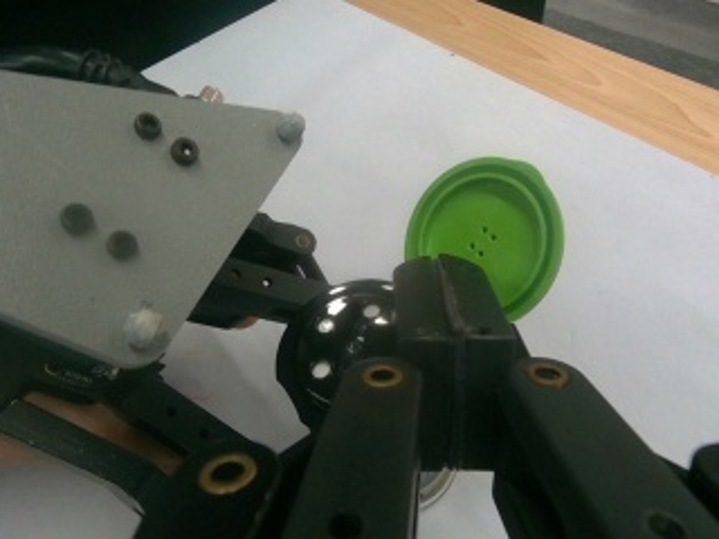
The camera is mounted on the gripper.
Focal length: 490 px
Need to know how much deeper the surface at x=380, y=135 is than the black cap located at x=335, y=337. A rough figure will do. 20 cm
When you look at this photo, can you tell me which of the two, the green flip lid located at x=486, y=230 or the surface at x=239, y=268, is positioned farther away from the camera that took it? The surface at x=239, y=268
What's the camera-distance offset of the surface at x=340, y=266 beyond the surface at x=57, y=178? A rough figure will do. 20 cm
Measure how far the green flip lid located at x=486, y=230 and the surface at x=441, y=133 are from each other. A rough figure will do. 21 cm
In this picture, how far from the camera is the surface at x=230, y=46? A rough figure will do. 42 cm
camera to the surface at x=441, y=133 distance pls
A rough figure will do. 31 cm
